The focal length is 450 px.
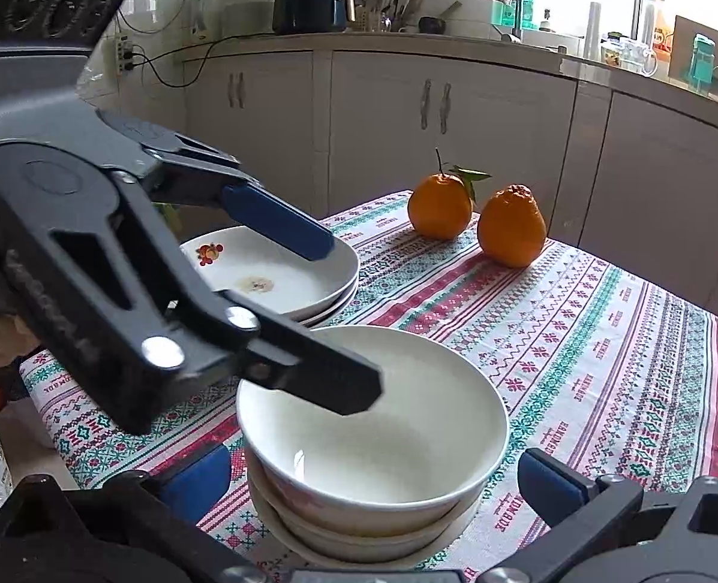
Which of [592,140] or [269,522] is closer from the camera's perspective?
[269,522]

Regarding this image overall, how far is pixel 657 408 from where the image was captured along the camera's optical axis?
0.306 metres

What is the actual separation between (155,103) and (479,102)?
136.3 centimetres

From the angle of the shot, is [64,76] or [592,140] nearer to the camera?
[64,76]

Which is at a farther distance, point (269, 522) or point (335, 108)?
point (335, 108)

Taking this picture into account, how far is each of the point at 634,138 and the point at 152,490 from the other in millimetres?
1115

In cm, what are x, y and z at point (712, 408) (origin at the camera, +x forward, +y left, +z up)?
(30.1, -32.1, -9.6)

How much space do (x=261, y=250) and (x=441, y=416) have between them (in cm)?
29.8

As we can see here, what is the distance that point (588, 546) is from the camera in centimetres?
6.0

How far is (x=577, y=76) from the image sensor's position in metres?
0.870

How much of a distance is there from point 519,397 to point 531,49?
0.938 m

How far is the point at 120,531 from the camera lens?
73 mm

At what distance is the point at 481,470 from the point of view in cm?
15.6

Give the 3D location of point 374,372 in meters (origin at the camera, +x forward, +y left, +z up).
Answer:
(0.126, -0.004, -0.023)

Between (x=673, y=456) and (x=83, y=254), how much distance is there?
0.369 metres

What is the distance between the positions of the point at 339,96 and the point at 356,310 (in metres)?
1.120

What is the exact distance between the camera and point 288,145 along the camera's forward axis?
1537 mm

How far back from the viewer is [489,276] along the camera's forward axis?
0.474m

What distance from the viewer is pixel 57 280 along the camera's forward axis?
0.073m

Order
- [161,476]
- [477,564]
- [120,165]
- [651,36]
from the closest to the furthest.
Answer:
[161,476]
[120,165]
[477,564]
[651,36]

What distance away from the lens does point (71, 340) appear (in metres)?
0.073

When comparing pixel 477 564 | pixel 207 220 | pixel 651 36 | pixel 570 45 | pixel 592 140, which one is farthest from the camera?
pixel 207 220

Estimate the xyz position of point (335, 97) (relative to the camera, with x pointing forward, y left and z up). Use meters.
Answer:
(1.331, 0.078, 0.622)
